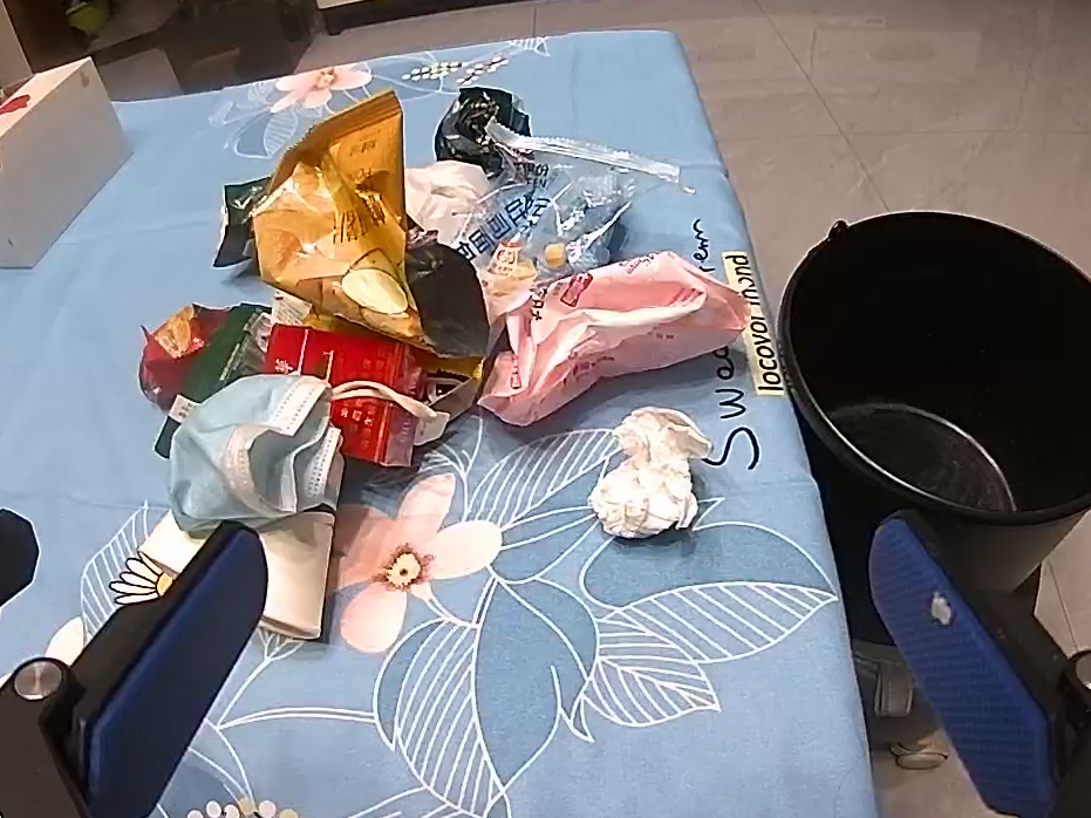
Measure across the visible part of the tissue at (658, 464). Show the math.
Physical size ≈ 5.5 cm
Edge pixels: (631, 538), (678, 413)
Size in the image = sqrt((678 - 631)^2 + (538 - 413)^2) = 134 px
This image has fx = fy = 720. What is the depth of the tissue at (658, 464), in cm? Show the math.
Depth = focal length * physical size / size in the image = 720 * 5.5 / 134 = 29.6 cm
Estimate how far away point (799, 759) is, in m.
0.22
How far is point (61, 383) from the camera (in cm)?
40.2
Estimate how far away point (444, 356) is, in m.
0.31
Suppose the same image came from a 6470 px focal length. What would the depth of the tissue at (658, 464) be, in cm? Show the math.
Depth = focal length * physical size / size in the image = 6470 * 5.5 / 134 = 265.6 cm
